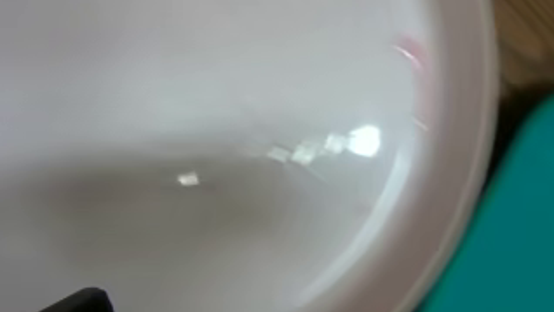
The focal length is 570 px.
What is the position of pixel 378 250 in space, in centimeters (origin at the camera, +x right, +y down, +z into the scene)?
(3.4, 3.1, 18.5)

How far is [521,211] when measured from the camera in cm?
21.9

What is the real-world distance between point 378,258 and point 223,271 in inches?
1.92

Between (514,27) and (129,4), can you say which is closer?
(129,4)

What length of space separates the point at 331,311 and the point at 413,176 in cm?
5.0

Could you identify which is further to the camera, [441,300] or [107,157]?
[441,300]

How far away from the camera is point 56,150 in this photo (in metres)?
0.166

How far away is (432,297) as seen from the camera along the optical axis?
20.6 centimetres

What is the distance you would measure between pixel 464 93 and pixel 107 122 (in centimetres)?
10.8

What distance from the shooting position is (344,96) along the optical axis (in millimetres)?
186

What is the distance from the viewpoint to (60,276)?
0.549 ft

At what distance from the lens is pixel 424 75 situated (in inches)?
7.11

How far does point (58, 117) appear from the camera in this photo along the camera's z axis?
0.544ft

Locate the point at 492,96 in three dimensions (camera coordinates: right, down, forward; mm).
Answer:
(70, -19, 175)

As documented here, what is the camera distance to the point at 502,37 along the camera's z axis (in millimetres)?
215

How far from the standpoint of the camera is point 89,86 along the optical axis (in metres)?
0.168

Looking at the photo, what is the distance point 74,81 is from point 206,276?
67 mm

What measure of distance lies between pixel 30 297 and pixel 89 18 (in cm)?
7.6

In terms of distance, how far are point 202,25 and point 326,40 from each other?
39 mm

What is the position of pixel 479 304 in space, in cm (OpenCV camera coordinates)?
(7.9, 5.8, 21.5)

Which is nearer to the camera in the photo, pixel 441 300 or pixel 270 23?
pixel 270 23
